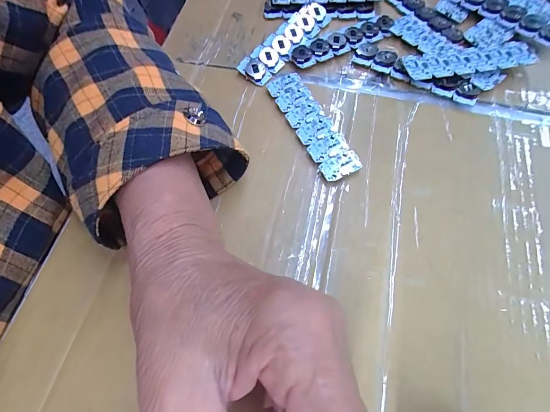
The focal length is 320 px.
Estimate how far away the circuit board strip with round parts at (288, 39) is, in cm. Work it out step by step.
Edge pixels: (246, 78), (324, 7)
Actual size ≈ 9.7 cm
Size in pixels = √((324 − 246)² + (78 − 7)²) = 105 px
Distance = focal length × actual size / size in pixels = 320 × 9.7 / 105 = 29.6 cm
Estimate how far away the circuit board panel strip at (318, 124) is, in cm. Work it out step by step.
Edge pixels: (276, 78), (347, 176)
Actual size ≈ 9.7 cm
Size in pixels = √((347 − 276)² + (176 − 78)²) = 121 px
Distance = focal length × actual size / size in pixels = 320 × 9.7 / 121 = 25.7 cm
